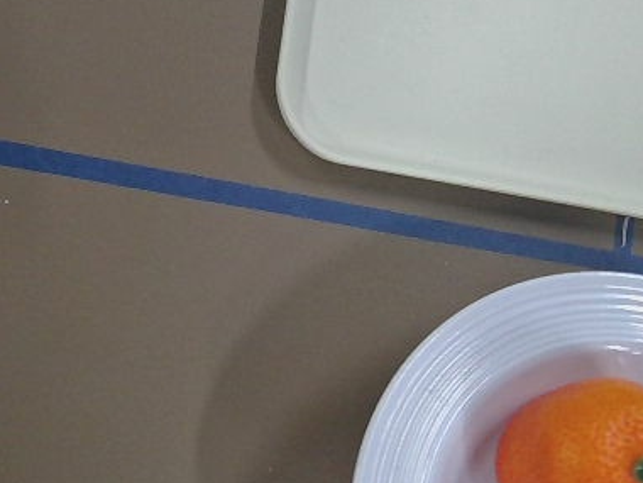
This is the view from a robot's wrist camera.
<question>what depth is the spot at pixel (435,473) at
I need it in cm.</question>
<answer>The spot at pixel (435,473) sits 30.7cm from the camera.</answer>
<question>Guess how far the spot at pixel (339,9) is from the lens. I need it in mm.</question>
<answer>From the lens, the spot at pixel (339,9) is about 350mm away.</answer>
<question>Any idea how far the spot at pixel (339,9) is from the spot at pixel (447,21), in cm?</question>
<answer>The distance from the spot at pixel (339,9) to the spot at pixel (447,21) is 5.2cm.</answer>
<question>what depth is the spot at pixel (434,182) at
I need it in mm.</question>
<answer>Looking through the camera, the spot at pixel (434,182) is about 365mm away.</answer>
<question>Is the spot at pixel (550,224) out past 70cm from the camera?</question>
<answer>Nope.</answer>
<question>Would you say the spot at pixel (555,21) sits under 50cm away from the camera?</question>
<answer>Yep.</answer>
